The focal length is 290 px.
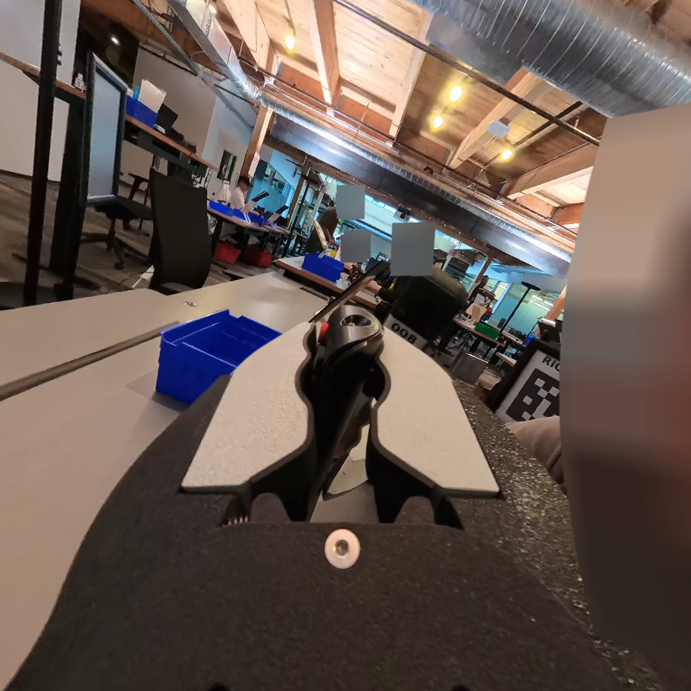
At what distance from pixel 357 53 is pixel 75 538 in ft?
18.92

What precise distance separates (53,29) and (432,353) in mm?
4857

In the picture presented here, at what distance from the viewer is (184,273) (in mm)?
1379

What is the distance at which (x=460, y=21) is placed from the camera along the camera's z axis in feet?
6.15

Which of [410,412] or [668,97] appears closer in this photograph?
[410,412]

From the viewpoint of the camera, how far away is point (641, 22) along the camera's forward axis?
167.0cm

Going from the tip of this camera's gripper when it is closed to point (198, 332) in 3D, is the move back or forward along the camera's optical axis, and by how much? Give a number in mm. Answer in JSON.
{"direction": "forward", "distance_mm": 375}

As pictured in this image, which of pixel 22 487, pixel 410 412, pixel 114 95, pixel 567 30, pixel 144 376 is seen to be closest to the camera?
pixel 410 412

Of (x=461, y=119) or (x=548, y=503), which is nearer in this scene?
(x=548, y=503)

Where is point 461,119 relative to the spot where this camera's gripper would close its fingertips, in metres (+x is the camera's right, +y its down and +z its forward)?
(1.779, -3.462, 4.310)

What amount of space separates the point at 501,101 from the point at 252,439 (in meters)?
5.06

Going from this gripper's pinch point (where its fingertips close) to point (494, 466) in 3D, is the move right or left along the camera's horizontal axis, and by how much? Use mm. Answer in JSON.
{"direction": "right", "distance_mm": 36}

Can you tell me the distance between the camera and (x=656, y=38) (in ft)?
5.52

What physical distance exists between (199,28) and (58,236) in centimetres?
358.8

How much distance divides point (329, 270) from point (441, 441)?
2112mm

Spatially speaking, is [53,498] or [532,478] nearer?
[532,478]

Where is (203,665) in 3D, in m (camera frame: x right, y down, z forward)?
(-0.018, 0.042, 0.038)

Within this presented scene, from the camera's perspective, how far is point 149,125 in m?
1.87

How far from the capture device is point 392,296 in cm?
207.4

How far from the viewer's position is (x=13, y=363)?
386 mm

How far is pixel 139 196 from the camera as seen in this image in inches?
190.51

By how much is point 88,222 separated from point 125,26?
432.2cm

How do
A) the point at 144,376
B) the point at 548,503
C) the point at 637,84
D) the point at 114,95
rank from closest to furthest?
the point at 548,503, the point at 144,376, the point at 114,95, the point at 637,84

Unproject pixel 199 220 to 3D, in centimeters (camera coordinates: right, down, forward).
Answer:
(-73.7, -63.3, 146.7)

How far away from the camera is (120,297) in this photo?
68.0 centimetres

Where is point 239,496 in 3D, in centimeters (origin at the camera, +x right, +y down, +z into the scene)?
(-2.3, 3.2, 6.2)

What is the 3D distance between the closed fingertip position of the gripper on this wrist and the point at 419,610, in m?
0.11
